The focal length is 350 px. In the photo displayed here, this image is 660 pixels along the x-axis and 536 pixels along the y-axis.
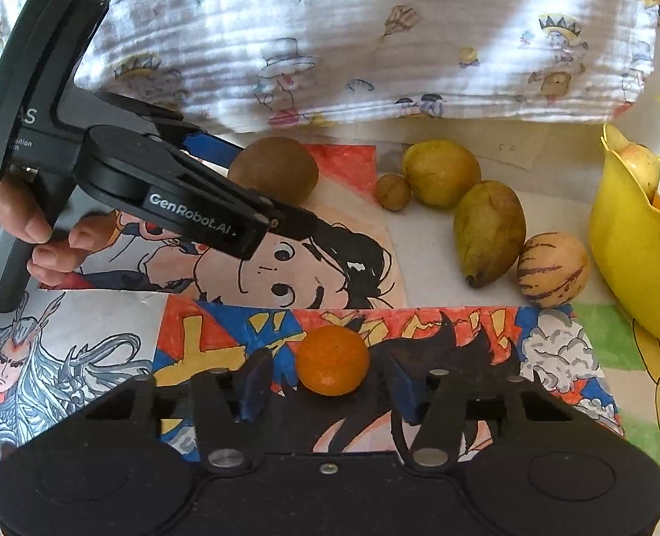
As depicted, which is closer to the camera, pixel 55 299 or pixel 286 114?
pixel 55 299

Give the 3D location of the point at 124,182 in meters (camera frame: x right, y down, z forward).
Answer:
(-0.075, -0.031, 0.108)

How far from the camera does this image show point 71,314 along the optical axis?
0.17 metres

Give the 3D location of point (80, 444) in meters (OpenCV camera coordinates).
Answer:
(-0.049, 0.034, 0.049)

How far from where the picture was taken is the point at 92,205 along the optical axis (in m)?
0.14

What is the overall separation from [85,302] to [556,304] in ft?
0.96

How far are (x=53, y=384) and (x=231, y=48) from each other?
0.729 ft

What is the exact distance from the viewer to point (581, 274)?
0.17 metres

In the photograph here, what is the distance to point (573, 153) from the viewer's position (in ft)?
0.87

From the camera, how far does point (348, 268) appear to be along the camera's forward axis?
0.708ft

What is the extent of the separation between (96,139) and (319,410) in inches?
5.95

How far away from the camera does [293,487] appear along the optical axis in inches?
1.92

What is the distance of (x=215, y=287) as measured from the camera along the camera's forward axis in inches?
7.72

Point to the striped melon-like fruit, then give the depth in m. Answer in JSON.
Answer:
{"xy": [552, 267], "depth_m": 0.179}

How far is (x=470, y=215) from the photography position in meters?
0.21

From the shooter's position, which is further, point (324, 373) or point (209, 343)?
point (209, 343)

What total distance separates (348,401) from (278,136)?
0.641ft

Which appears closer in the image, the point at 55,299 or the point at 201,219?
the point at 201,219
